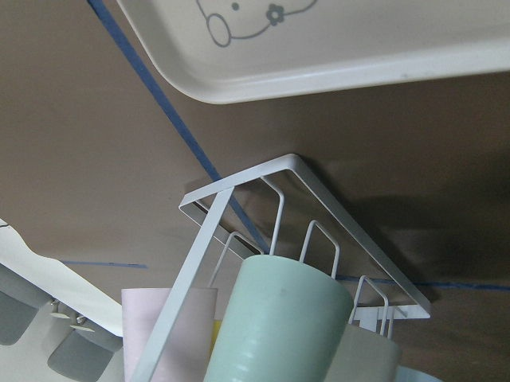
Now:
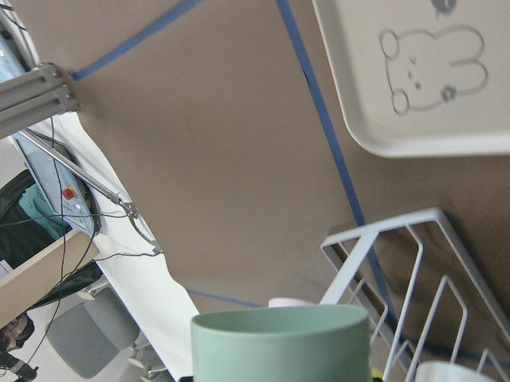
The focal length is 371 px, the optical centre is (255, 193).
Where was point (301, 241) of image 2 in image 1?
[159, 202]
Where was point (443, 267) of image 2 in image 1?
[310, 209]
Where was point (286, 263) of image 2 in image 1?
[152, 224]
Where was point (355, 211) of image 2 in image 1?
[205, 165]
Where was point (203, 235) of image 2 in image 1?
[50, 208]
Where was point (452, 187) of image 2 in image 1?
[301, 128]
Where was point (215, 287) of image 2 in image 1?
[90, 256]
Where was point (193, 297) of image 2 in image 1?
[71, 266]
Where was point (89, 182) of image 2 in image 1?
out of view
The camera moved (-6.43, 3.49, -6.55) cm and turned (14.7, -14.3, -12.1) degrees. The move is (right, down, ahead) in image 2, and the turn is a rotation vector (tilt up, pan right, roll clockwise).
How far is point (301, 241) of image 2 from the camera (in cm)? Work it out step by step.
Match in image 1: (159, 202)
Lens distortion: small
With the camera's turn undone = (159, 202) rotated by (-14.7, 14.3, 12.1) degrees = (242, 287)
Parallax in x = 242 - 301 = -59 px
Pixels from centre = 242 - 255 = -13 px
Depth = (focal length * move right - pixels from centre * move ahead) / parallax = (371 * (-6.43) - (-13) * (-6.55)) / (-59) = (-2385.53 - 85.15) / (-59) = -2470.68 / (-59) = 41.9 cm
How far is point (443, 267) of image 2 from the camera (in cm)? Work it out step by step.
Match in image 1: (310, 209)
Lens distortion: small
With the camera's turn undone = (310, 209) rotated by (-14.7, 14.3, 12.1) degrees = (400, 336)
Parallax in y = 336 - 267 = 69 px
Pixels from centre = 336 - 193 = 143 px
Depth = (focal length * move down - pixels from centre * move ahead) / parallax = (371 * 3.49 - 143 * (-6.55)) / 69 = (1294.79 - (-936.65)) / 69 = 2231.44 / 69 = 32.3 cm
